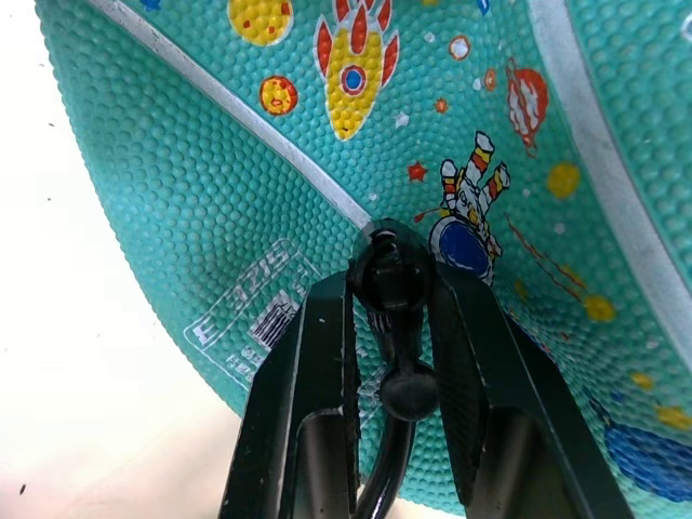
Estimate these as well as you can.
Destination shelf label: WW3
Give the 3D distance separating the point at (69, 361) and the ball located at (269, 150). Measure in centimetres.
10.3
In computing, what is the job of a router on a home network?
A router passes data between the devices on the home network and the internet.
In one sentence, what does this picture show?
It shows a close-up of a black gripper reaching a teal, pebbled ball decorated with a yellow rocket, an astronaut and stars, on a pale surface.
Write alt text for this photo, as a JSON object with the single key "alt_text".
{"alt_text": "Black gripper jaws in front of a teal textured ball printed with a rocket and an astronaut"}
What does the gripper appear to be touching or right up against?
The gripper's tips appear to be right up against a teal, bumpy ball with printed pictures.
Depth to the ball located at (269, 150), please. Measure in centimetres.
9.6
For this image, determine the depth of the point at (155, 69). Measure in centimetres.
7.8
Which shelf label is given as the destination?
Shelf label WW3
